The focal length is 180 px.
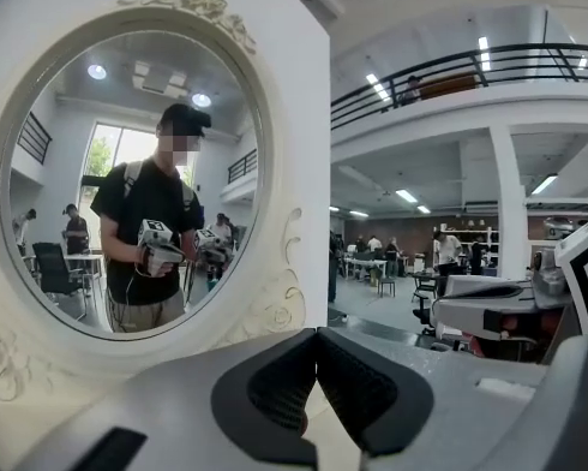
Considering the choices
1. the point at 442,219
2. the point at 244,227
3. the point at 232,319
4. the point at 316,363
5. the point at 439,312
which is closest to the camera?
the point at 316,363

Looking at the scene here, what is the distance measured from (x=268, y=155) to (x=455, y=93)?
2.547 m

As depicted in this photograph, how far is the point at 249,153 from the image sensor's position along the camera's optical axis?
347mm

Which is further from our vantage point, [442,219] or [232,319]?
[442,219]

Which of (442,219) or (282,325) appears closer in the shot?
(282,325)

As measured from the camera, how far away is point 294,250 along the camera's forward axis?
0.392 meters

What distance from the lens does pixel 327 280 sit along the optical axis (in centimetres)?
53.0

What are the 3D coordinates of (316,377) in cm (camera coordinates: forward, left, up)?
(9.7, -1.2, -9.1)

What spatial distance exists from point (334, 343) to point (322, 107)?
63.2 centimetres

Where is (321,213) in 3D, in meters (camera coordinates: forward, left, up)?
(0.496, -0.074, 0.062)

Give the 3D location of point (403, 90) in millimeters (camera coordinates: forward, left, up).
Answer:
(1981, -1571, 2196)

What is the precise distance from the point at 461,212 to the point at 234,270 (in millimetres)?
6060

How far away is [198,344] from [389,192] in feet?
14.772

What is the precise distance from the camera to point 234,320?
11.47 inches

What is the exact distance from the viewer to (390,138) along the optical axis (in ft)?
6.508

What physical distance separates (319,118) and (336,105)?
3.183 metres

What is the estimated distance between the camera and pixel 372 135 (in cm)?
216.5

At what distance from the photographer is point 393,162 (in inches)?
104.85

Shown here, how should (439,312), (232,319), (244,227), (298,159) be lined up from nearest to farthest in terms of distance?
(439,312) → (232,319) → (244,227) → (298,159)

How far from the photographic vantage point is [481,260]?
3.298 metres

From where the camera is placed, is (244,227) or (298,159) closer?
(244,227)

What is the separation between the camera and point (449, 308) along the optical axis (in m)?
0.127

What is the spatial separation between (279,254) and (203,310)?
16.9 cm
